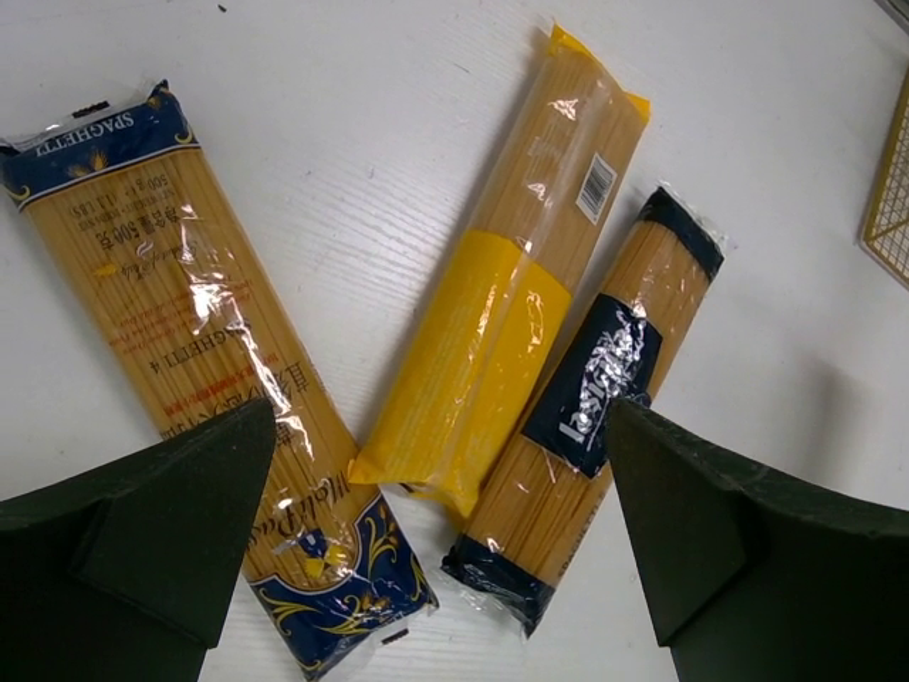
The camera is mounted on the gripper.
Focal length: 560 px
- Looking down the gripper's axis, how far ahead of the tips is the yellow bag located at (497, 320)? Measure in cm. Leave out the unit.
= 12.3
- How much left-right adjustment before the fingers are lined up with the smaller tan blue-ended bag located at (537, 495)? Measure in cm. Leave out the unit. Positive means right.
= +5.1
- If the hand keeps moving straight where it points, how far until the fingertips are level with the smaller tan blue-ended bag located at (537, 495)? Measure in cm. Leave out the unit.
= 5.2
- What lateral offset separates the yellow bag located at (497, 320) from the gripper's fingertips? Measure in cm. Leave out the unit. Count right as positive.
= +2.8
